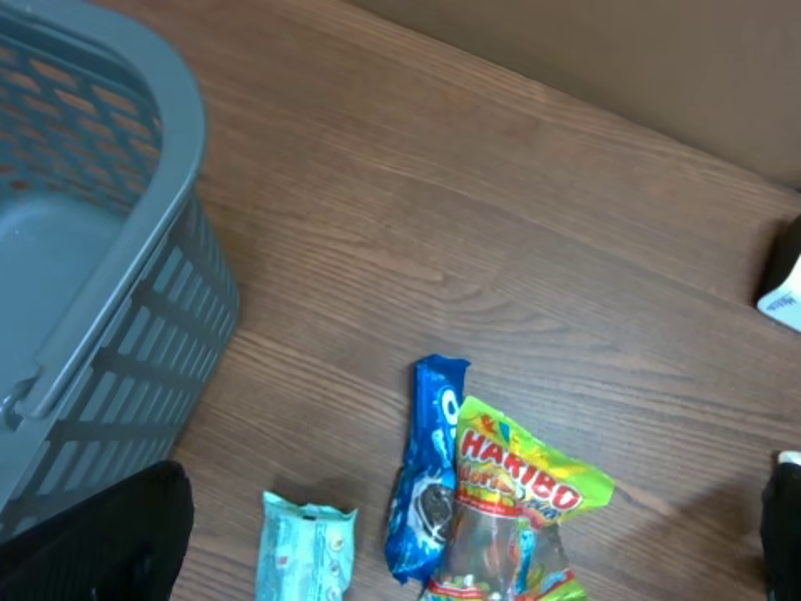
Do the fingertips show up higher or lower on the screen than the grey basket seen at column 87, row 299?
Lower

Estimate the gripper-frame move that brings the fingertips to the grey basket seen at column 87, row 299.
Left by 15.7 centimeters, down by 2.4 centimeters and forward by 12.9 centimeters

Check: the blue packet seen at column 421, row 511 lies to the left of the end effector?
Yes

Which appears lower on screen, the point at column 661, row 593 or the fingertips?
The point at column 661, row 593

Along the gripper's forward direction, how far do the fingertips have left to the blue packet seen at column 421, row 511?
Around 25.1 centimeters

